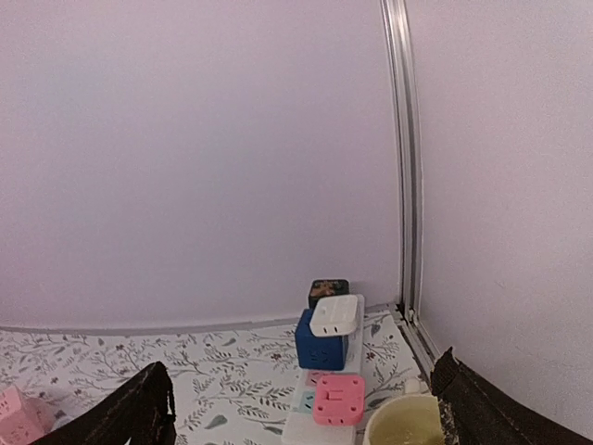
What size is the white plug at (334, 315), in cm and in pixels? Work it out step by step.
Real size: about 5.4 cm
Endpoints: (312, 317), (356, 314)
Size in pixels = sqrt((356 - 312)^2 + (317 - 314)^2) = 44 px
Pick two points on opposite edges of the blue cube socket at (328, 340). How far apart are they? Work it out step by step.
Real size: about 6.6 cm
Endpoints: (294, 337), (348, 342)
Size in pixels = sqrt((348 - 294)^2 + (342 - 337)^2) = 54 px
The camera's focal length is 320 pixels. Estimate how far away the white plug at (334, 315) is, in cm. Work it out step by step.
Distance from the camera = focal length * real size / size in pixels = 320 * 5.4 / 44 = 39.3 cm
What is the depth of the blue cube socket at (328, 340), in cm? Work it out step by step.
Distance from the camera = focal length * real size / size in pixels = 320 * 6.6 / 54 = 39.1 cm
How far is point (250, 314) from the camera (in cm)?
55.0
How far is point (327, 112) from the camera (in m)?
0.45
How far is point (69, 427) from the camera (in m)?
0.05
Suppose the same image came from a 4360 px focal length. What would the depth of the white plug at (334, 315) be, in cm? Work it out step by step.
Distance from the camera = focal length * real size / size in pixels = 4360 * 5.4 / 44 = 535.1 cm
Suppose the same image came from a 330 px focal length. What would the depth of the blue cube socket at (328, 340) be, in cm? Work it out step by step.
Distance from the camera = focal length * real size / size in pixels = 330 * 6.6 / 54 = 40.3 cm
